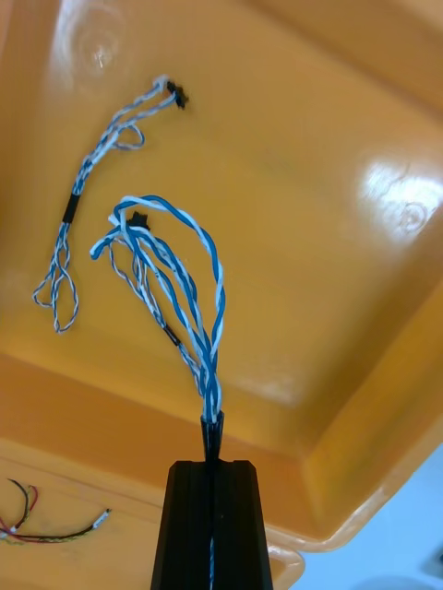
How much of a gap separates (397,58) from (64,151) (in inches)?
7.52

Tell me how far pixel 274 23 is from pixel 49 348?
250 mm

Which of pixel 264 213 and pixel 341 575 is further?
pixel 341 575

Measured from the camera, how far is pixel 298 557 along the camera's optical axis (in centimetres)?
26.2

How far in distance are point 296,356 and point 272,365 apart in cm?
1.9

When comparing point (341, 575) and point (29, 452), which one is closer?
point (29, 452)

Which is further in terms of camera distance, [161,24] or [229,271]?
[229,271]

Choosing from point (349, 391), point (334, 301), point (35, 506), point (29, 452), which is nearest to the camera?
point (29, 452)

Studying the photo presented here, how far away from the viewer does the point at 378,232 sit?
236 millimetres

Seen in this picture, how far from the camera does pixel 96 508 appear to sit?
0.332 m

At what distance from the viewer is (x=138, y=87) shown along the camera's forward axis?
20.1 cm

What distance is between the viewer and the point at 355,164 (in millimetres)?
219

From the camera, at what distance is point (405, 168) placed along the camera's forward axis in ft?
0.724

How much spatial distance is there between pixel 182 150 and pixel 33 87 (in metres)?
0.088

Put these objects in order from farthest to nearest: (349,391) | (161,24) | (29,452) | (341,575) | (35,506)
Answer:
(341,575)
(35,506)
(349,391)
(29,452)
(161,24)

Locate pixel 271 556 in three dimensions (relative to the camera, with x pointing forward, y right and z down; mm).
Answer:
(261, 42, 190)

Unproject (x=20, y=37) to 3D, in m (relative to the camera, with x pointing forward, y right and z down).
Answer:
(0.190, -0.102, -0.136)

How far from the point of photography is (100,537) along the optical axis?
348 millimetres

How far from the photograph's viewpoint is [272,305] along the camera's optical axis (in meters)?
0.255

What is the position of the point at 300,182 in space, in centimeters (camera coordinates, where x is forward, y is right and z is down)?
(22.3, 5.3, -6.9)

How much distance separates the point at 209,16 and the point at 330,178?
4.34 inches

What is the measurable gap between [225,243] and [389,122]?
120mm

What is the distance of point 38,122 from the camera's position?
0.206 metres
